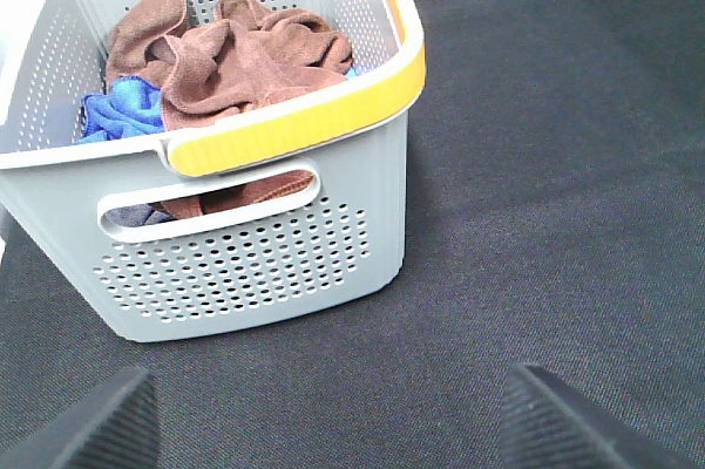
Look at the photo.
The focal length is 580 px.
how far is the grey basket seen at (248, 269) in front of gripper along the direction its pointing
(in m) 0.245 m.
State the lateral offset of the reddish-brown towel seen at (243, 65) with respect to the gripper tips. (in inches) Left by 2.6 in.
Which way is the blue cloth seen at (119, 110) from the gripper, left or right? Left.
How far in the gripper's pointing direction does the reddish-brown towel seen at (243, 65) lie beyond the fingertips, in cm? 42.7 cm.
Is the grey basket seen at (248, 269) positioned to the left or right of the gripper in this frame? Left.
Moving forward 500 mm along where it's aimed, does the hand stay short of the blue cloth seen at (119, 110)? No.
